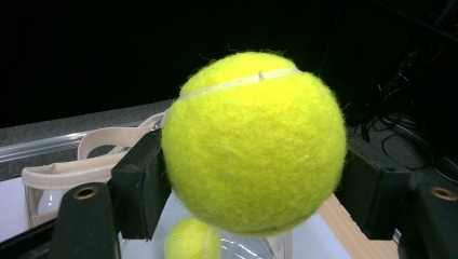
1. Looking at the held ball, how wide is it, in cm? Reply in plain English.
About 5.8 centimeters, judging by the image.
